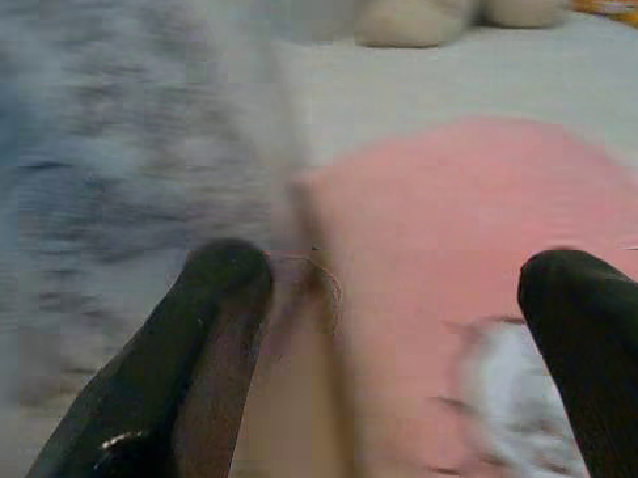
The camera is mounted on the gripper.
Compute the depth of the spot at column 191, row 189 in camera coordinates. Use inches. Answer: 10.6 in
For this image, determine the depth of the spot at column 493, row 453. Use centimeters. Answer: 20.3 cm
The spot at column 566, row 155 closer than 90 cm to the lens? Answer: yes
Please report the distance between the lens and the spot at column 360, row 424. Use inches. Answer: 9.5 in
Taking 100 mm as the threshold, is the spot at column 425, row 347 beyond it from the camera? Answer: yes
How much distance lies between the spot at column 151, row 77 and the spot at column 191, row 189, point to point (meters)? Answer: 0.061 m
